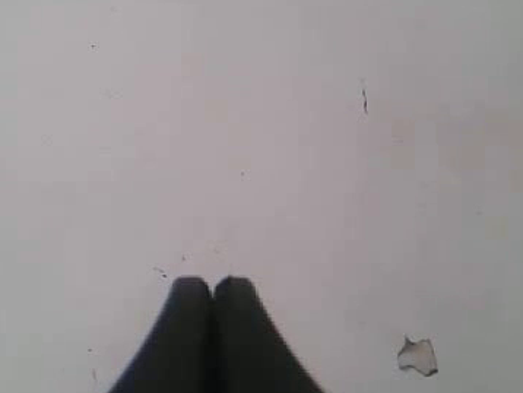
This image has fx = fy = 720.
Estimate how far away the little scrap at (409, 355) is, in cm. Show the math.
Physical size ≈ 2.0 cm
Edges: (396, 353), (435, 359)
Apparent size = √((435 − 396)² + (359 − 353)²) = 39 px
Distance = focal length × physical size ÷ apparent size = 720 × 2.0 ÷ 39 = 36.9 cm
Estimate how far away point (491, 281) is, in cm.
41.0
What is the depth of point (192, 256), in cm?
39.2
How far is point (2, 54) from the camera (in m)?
0.507
